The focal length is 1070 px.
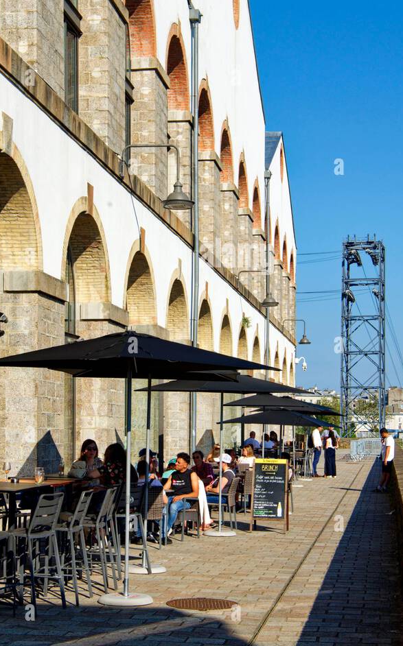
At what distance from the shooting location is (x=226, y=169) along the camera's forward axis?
112 feet

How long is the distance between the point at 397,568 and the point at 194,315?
1422 centimetres

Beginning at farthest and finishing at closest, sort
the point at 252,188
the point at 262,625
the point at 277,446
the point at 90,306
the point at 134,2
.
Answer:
the point at 252,188, the point at 277,446, the point at 134,2, the point at 90,306, the point at 262,625

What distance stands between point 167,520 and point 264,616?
5539 millimetres

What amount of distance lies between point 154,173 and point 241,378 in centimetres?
658

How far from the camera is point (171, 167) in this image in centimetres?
2582

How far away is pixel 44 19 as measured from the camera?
14.2 m

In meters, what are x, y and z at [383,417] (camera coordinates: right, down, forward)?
(13.45, 7.03, 78.68)

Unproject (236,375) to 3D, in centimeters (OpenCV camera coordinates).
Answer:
(47, 70, 1417)

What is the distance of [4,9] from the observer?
45.7 ft

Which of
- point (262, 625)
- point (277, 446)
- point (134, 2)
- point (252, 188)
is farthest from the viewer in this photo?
point (252, 188)

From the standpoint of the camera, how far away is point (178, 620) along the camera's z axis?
858cm

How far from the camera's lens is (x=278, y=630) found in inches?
323

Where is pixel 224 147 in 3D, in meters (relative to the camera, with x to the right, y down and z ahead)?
(0.74, -5.54, 33.49)

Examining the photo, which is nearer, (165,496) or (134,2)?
(165,496)

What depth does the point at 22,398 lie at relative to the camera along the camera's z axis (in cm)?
1372

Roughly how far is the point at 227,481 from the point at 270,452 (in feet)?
23.9

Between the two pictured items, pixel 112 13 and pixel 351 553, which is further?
pixel 112 13

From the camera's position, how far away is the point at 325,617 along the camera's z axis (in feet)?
29.0

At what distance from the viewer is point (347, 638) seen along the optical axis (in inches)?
313

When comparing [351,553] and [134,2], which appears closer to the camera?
[351,553]

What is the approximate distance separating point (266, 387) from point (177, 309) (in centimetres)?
904

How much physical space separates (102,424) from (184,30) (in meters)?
11.4
